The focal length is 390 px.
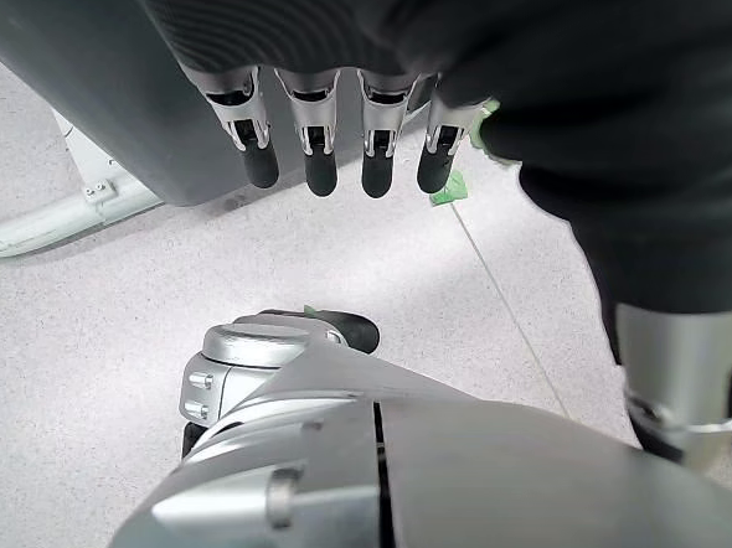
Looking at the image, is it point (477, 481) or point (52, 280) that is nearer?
point (477, 481)

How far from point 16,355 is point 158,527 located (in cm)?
63.8

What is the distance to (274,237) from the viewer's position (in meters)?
0.624

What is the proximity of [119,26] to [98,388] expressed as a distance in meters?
0.483

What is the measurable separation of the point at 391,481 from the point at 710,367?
0.062 metres

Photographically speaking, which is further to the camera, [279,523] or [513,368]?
[513,368]

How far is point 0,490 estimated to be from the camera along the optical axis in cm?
50.7

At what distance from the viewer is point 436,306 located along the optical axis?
622 millimetres

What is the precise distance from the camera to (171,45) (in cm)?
8.7

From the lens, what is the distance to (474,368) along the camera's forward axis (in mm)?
601

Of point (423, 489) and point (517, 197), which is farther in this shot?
point (517, 197)

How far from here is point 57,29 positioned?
0.230 meters

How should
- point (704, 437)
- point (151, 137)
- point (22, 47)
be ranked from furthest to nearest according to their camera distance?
point (151, 137) → point (22, 47) → point (704, 437)

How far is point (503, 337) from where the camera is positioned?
615mm

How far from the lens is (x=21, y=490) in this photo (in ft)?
1.674

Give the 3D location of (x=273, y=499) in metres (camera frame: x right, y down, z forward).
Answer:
(-0.020, 0.048, 0.081)

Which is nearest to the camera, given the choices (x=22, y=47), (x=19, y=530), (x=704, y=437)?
(x=704, y=437)

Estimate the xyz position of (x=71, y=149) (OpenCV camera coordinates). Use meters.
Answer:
(-0.416, -0.175, 0.570)

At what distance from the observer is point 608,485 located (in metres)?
0.073

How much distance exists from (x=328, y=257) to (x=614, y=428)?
21.06 inches

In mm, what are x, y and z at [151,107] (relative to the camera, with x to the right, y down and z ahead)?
(-177, -137, 336)

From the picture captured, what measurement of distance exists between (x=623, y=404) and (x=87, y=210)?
2.783ft

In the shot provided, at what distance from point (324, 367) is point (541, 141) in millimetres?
181
